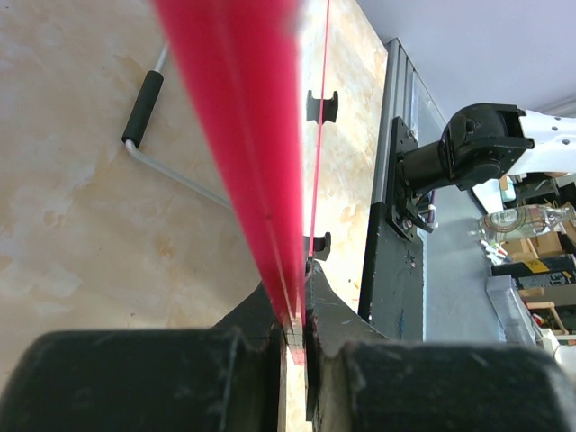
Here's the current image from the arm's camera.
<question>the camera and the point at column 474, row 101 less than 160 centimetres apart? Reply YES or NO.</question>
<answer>YES.</answer>
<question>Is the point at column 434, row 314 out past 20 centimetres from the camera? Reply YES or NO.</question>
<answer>YES.</answer>
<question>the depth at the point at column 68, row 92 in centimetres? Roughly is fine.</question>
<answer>18 centimetres.</answer>
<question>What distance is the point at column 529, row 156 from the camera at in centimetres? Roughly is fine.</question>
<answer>38 centimetres.</answer>
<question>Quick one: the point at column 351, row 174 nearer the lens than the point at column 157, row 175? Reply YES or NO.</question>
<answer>NO.</answer>
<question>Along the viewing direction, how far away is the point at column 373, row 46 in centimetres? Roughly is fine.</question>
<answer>53 centimetres.</answer>
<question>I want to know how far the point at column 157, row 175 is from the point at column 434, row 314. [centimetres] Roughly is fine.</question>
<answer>41 centimetres.</answer>
